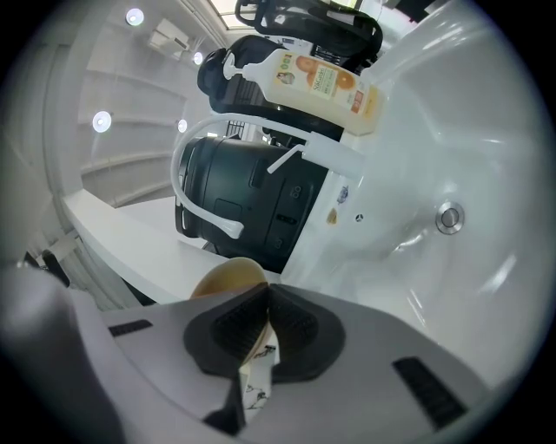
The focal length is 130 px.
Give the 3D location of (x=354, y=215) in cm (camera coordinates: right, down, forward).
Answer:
(16.5, -1.3, 24.1)

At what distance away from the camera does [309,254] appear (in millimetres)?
350

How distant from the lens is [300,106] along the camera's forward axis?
193 millimetres

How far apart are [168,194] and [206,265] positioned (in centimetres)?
567.5

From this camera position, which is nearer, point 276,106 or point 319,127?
point 276,106

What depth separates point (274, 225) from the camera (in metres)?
0.540

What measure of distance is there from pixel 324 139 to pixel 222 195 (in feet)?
1.432

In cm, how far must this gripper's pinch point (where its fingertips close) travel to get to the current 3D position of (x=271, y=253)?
49.6

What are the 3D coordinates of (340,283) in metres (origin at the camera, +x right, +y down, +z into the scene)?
(0.153, 0.139, 0.263)

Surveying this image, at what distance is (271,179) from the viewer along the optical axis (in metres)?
0.490

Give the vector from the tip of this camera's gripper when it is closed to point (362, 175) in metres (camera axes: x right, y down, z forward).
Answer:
(0.178, -0.141, 0.107)

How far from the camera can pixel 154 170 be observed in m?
3.628

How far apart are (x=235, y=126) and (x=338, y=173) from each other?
5409mm

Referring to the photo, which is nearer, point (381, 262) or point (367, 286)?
point (367, 286)

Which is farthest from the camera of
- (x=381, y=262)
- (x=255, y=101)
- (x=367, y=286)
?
(x=255, y=101)

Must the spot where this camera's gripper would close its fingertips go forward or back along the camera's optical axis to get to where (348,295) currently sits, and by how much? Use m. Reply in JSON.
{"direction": "forward", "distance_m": 0.115}

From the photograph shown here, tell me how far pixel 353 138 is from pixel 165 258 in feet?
2.360

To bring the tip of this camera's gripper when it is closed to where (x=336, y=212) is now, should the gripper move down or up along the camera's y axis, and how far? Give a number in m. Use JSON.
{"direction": "up", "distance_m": 0.074}

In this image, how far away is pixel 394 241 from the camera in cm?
22.0

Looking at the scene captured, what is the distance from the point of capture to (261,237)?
56.7cm

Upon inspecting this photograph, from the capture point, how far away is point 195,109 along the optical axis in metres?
3.739

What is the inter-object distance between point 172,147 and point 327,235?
20.802 ft

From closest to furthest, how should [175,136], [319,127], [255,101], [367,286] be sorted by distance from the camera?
[367,286] < [255,101] < [319,127] < [175,136]

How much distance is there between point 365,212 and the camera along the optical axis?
231mm

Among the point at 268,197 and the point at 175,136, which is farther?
the point at 175,136

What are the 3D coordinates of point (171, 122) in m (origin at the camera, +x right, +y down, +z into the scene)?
(-3.771, -3.730, 3.468)

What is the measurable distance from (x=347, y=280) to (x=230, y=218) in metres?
0.475
